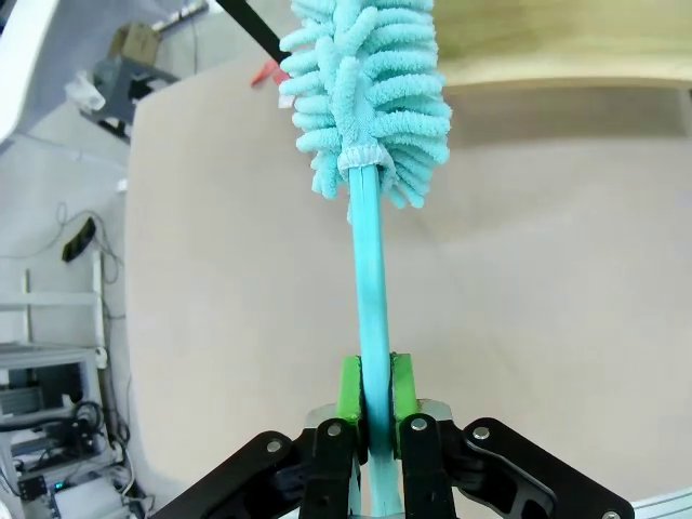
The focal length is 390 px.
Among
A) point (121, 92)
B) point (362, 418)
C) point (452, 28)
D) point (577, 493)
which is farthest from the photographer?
point (121, 92)

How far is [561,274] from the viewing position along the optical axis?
0.35 meters

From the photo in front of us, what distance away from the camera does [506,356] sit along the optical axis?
36.6 cm

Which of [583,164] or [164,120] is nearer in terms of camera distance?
[583,164]

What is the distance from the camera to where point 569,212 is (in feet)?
1.15

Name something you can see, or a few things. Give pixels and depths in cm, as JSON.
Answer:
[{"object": "fluffy duster", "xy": [368, 96], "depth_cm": 12.0}]

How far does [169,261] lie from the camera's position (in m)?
0.50

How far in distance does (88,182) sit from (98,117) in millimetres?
658

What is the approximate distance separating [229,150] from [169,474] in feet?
1.56

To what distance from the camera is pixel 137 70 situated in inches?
54.78

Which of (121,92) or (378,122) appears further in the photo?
(121,92)

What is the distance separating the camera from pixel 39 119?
6.587ft

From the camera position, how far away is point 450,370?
0.38 m

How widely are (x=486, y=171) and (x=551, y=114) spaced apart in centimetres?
10.1

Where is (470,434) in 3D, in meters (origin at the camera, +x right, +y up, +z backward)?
(0.032, -0.045, -0.096)

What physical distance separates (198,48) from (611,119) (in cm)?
194.9

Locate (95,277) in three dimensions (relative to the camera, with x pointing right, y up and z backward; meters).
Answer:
(-1.309, -0.052, -1.717)

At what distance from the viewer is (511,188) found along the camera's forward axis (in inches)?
14.60
